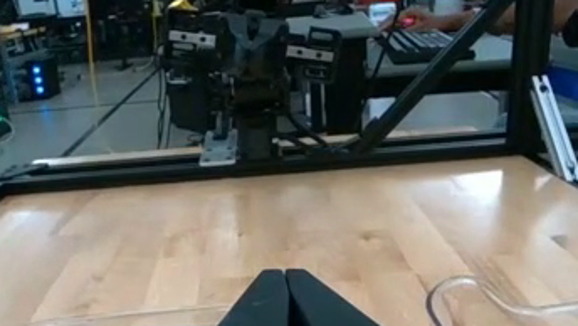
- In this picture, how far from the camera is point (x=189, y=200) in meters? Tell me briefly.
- It's about 0.688 meters away.
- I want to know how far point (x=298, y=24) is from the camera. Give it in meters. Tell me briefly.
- Somewhere near 0.601 meters.
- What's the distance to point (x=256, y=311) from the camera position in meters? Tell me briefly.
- Depth: 0.084 meters.
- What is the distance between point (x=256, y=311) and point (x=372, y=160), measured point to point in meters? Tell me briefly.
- About 0.707 meters apart.
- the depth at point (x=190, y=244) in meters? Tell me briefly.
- I'd estimate 0.564 meters.
